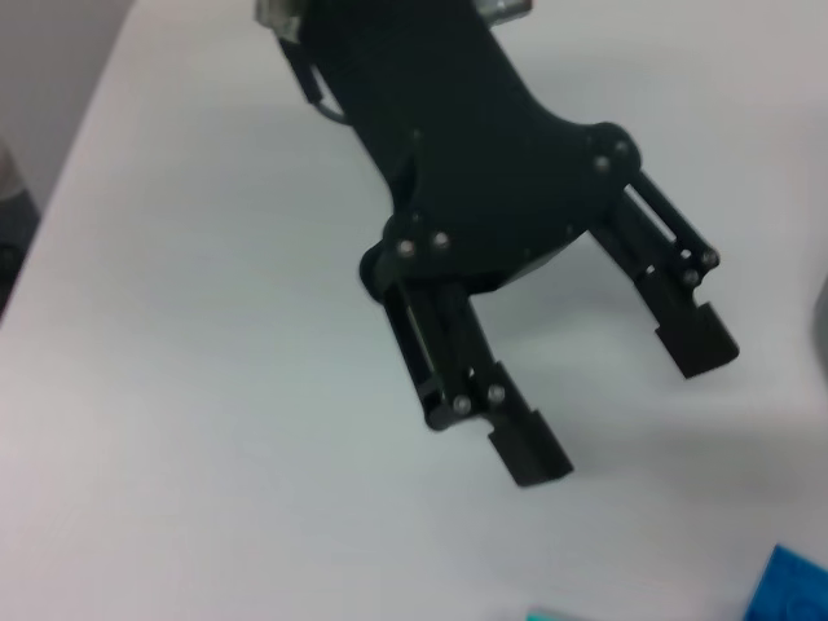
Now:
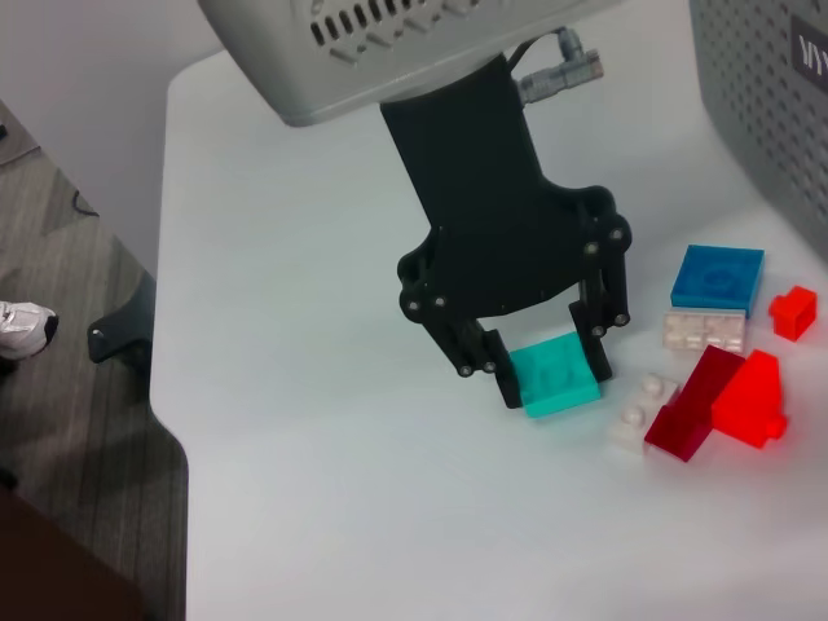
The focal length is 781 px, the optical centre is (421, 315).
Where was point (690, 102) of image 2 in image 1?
[800, 318]
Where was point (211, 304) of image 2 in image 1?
[82, 348]
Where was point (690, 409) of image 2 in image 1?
out of view
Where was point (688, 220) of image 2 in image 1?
[777, 501]
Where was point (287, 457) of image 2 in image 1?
out of view
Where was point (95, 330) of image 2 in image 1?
out of view
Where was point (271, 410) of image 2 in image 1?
[107, 571]
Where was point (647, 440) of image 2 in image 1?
out of view
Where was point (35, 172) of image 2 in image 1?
out of view
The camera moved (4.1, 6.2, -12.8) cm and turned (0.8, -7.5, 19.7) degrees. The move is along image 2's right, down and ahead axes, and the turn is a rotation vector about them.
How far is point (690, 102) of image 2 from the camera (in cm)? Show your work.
Same point in image 1: (800, 318)
Lens distortion: small
Corrected for the turn = (800, 318) rotated by (-0.8, 7.5, -19.7) degrees = (912, 174)
Disparity in x = 912 − 690 = 222 px
Pixels from centre = 912 − 421 = 491 px
Depth = (focal length × move right − pixels from centre × move ahead) ÷ disparity = (781 × 4.1 − 491 × (-12.8)) ÷ 222 = (3202.1 − (-6284.8)) ÷ 222 = 9486.9 ÷ 222 = 42.7 cm
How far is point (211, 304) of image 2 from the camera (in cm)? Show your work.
Same point in image 1: (82, 348)
Lens distortion: small
Corrected for the turn = (82, 348) rotated by (-0.8, 7.5, -19.7) degrees = (226, 448)
Disparity in y = 448 − 304 = 144 px
Pixels from centre = 448 − 315 = 133 px
Depth = (focal length × move down − pixels from centre × move ahead) ÷ disparity = (781 × 6.2 − 133 × (-12.8)) ÷ 144 = (4842.2 − (-1702.4)) ÷ 144 = 6544.6 ÷ 144 = 45.4 cm
